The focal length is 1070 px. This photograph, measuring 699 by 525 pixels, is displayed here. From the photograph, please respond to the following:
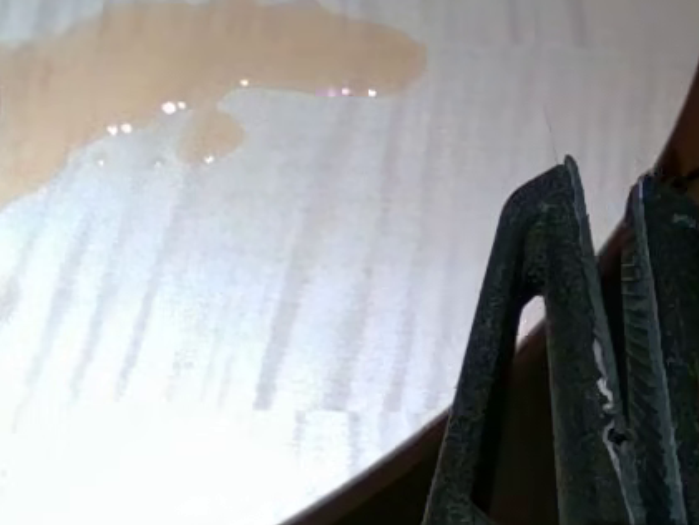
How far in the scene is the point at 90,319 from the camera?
31.8cm

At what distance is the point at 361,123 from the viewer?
0.344 meters

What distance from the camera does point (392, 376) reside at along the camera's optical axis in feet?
0.977

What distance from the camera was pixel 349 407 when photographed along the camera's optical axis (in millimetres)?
294

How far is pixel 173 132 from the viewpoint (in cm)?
34.9

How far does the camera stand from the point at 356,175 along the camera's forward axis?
0.334 metres

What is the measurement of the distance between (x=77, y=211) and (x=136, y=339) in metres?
0.049

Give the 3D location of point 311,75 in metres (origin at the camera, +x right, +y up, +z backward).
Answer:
(-0.012, 0.061, -0.356)

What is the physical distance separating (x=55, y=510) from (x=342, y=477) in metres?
0.073

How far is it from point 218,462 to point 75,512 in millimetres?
37

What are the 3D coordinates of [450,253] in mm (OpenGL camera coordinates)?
(30, 3, -316)

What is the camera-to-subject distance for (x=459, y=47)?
356mm

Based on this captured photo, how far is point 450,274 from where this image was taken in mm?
312

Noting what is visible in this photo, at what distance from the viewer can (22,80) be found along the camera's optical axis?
0.366m

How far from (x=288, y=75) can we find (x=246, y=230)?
0.060 m

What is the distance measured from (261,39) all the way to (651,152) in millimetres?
136

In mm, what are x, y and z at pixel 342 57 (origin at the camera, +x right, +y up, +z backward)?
(-1, 68, -359)
